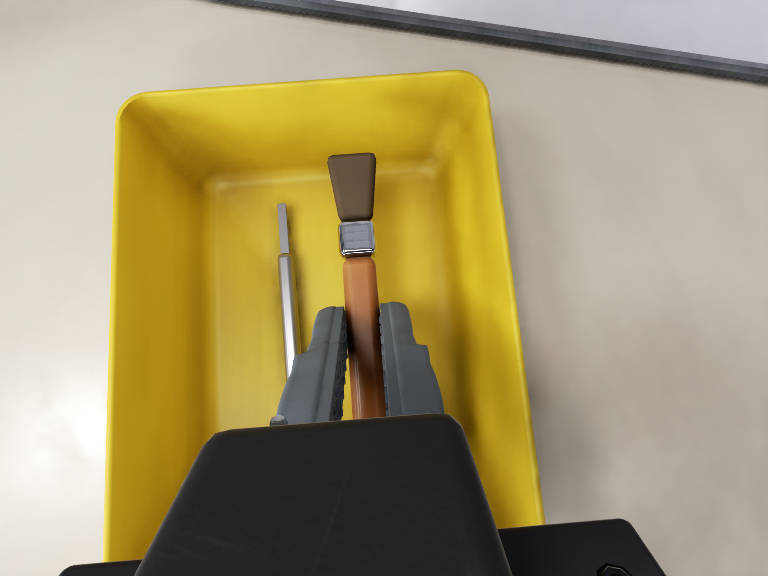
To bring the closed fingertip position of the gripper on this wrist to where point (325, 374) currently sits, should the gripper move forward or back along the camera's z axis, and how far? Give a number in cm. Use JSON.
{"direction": "back", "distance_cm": 5.0}

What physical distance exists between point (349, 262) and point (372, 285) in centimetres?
1.3

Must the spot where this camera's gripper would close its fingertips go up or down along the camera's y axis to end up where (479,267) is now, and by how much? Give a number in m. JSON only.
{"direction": "up", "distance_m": 0.024}

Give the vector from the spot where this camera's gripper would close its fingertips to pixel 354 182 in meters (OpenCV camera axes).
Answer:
(-0.004, -0.059, 0.003)

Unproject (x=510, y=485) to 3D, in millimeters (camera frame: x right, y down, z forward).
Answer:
(55, 86, 176)

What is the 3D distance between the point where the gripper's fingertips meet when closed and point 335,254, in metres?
0.078

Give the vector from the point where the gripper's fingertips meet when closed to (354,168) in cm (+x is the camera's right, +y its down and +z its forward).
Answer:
(-0.4, -6.5, 0.4)

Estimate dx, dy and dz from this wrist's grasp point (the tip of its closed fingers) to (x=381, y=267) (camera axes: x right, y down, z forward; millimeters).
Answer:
(7, -26, 67)

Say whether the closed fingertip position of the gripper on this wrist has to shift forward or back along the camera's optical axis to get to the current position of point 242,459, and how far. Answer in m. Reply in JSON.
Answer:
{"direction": "back", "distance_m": 0.124}

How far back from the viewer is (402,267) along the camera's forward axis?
235mm

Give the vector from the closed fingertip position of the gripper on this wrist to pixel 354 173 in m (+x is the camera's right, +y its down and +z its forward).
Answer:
(-0.004, -0.063, 0.003)

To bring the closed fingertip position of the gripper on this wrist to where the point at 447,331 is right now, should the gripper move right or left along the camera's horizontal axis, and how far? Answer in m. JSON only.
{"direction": "right", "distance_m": 0.044}

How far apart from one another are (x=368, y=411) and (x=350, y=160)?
0.103 metres

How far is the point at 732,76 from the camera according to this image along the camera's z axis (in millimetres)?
258

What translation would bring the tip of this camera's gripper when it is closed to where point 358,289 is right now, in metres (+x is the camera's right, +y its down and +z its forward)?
(-0.002, -0.014, -0.005)

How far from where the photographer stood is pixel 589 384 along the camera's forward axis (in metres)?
0.227

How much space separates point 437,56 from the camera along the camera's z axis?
26.0 cm

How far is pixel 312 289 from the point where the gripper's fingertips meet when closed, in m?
0.074

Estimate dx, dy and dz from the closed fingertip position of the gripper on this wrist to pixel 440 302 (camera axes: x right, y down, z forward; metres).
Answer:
(0.041, -0.006, 0.063)
